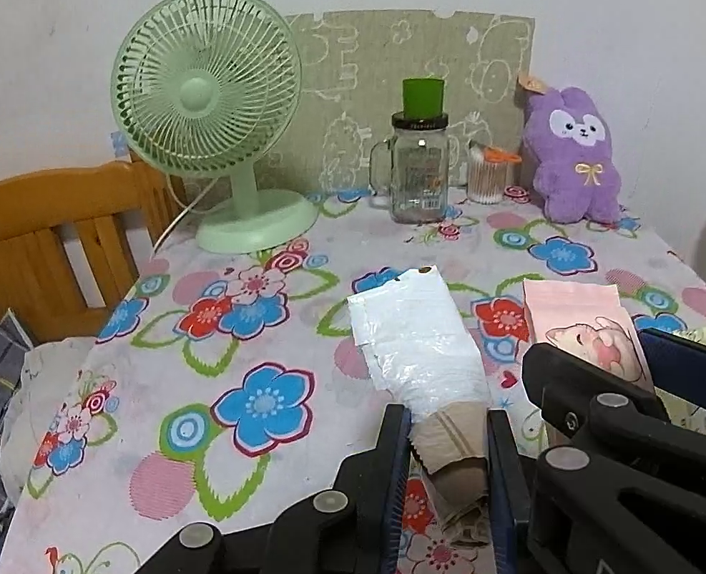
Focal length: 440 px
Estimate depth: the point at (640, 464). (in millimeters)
62 mm.

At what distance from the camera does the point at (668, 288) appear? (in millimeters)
414 mm.

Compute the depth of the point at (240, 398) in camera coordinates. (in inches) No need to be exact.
14 in.

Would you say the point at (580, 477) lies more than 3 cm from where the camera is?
Yes.

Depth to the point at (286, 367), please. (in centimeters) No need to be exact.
38 cm.

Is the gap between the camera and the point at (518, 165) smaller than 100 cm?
Yes.

